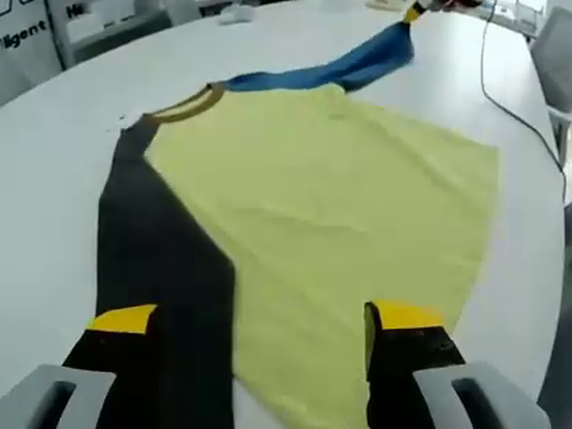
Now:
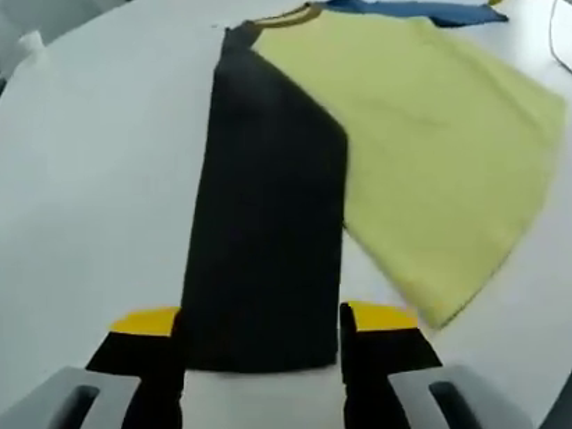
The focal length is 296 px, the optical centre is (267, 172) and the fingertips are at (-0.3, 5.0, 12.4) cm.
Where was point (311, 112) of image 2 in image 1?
[195, 239]
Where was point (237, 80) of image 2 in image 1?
[123, 202]
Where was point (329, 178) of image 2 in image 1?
[214, 323]
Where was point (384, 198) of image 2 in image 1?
[276, 340]
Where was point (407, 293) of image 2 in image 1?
out of view
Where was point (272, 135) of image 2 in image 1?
[155, 272]
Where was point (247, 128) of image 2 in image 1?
[133, 260]
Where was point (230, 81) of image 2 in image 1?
[116, 204]
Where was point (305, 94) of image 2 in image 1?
[190, 215]
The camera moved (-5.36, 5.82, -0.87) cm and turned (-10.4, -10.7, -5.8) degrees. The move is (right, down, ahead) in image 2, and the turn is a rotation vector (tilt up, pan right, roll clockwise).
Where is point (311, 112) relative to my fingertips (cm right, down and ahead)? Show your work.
Match in image 1: (195, 239)
Lens distortion: small
With the camera's turn undone = (195, 239) rotated by (10.4, 10.7, 5.8) degrees = (249, 179)
Parallax in y = 179 - 112 = 67 px
Pixels from centre = 179 - 172 = 7 px
Depth = (focal length · move down - pixels from centre · move ahead) / parallax = (296 · 5.82 - 7 · (-0.87)) / 67 = (1722.72 - (-6.09)) / 67 = 1728.81 / 67 = 25.8 cm
Right of the camera ≈ 3.9 cm
Down from the camera ≈ -5.4 cm
Offset = (right, down, depth) - fingertips = (3.9, -5.4, 25.8) - (-0.3, 5.0, 12.4) = (4.2, -10.4, 13.4) cm
Would closing now pinch that exact spot? no
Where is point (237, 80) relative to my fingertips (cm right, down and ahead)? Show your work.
Match in image 1: (123, 202)
Lens distortion: too large to triangulate
Depth by eye ≈ 28.3 cm
Right of the camera ≈ -3.0 cm
Down from the camera ≈ -9.2 cm
Offset = (right, down, depth) - fingertips = (-3.0, -9.2, 28.3) - (-0.3, 5.0, 12.4) = (-2.7, -14.2, 15.9) cm
Would closing now pinch that exact spot? no
